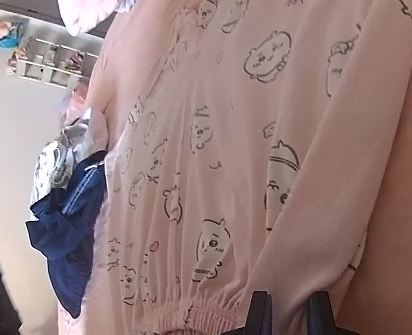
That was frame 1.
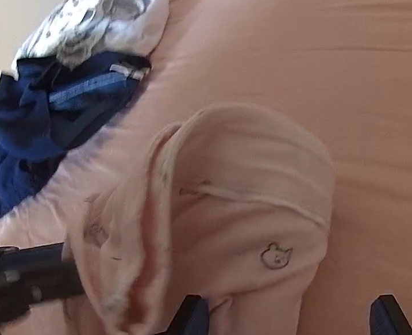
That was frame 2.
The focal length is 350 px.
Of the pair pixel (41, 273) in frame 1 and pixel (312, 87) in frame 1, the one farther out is pixel (41, 273) in frame 1.
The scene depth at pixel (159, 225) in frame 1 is 0.286 meters.
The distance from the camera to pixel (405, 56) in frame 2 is 0.189 meters.
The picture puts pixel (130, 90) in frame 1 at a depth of 0.591 meters.
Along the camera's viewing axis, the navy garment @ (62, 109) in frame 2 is 0.368 meters out.
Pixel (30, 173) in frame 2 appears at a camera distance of 0.376 meters.
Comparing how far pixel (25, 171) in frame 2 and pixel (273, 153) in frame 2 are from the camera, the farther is pixel (25, 171) in frame 2.
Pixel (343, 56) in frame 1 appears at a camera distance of 0.146 meters.
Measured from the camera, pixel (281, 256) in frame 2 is 0.122 meters away.
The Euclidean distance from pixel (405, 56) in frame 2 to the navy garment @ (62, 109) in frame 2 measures 0.333 meters.
